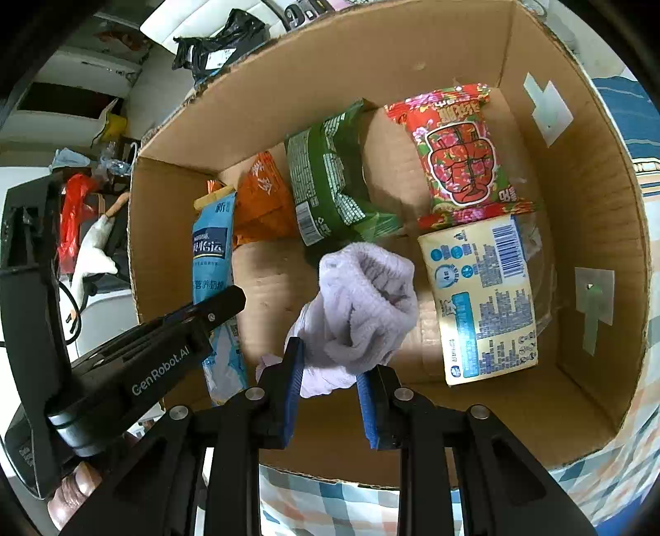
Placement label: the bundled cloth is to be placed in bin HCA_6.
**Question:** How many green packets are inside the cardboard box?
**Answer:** There is one green packet inside the cardboard box.

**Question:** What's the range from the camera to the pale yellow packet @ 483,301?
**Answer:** 12.2 centimeters

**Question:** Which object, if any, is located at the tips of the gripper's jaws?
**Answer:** A bundled, pale lilac cloth is at the tips of the gripper's jaws.

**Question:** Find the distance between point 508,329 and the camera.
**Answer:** 11.5 centimeters

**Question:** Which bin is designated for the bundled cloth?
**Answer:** Bin HCA_6.

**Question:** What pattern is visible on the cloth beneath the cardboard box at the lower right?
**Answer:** The cloth has a checked pattern.

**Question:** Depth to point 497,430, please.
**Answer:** 5.2 centimeters

